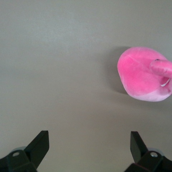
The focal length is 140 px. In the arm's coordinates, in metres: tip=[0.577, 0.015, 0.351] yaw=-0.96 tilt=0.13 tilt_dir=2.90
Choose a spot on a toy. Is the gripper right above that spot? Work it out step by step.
Toy: at (147, 77)
Where the gripper would land: (104, 89)
Gap right in the picture ≈ 0.112 m
Gap up in the picture ≈ 0.055 m
Picture right, in the arm's axes = (cos(yaw), sin(yaw)) = (cos(-0.96), sin(-0.96)) = (0.574, -0.819)
Picture up, in the arm's axes = (-sin(yaw), cos(yaw)) = (0.819, 0.574)
Move = gap right × picture right + gap up × picture up = 0.112 × (0.574, -0.819) + 0.055 × (0.819, 0.574) = (0.109, -0.060) m
Goal = tip + move = (0.577, 0.015) + (0.109, -0.060) = (0.686, -0.045) m
Distance to move = √(0.109² + (-0.060)²) = 0.124 m
Lined up (within 0.02 m)? 0.124 ≥ 0.02, so no
